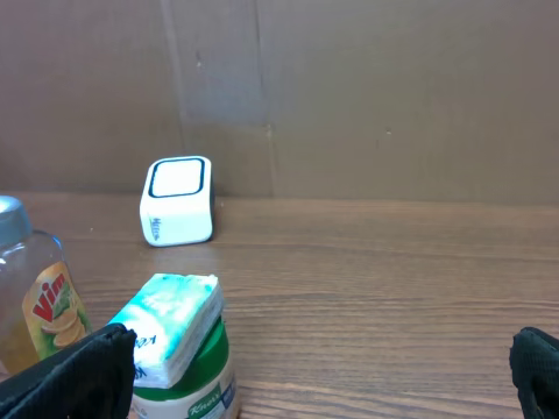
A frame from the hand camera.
Fingertips: closer than 0.1 meters to the bottle at (30, 307)?
[A] No [B] Yes
=> [A] No
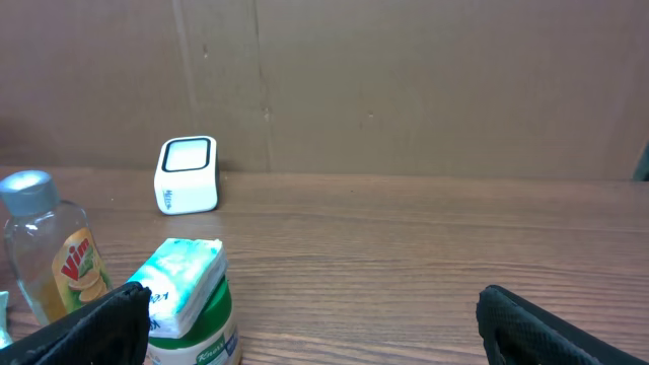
Fingertips: closer than 0.1 meters to the bottle at (53, 253)?
[A] Yes [B] No
=> [B] No
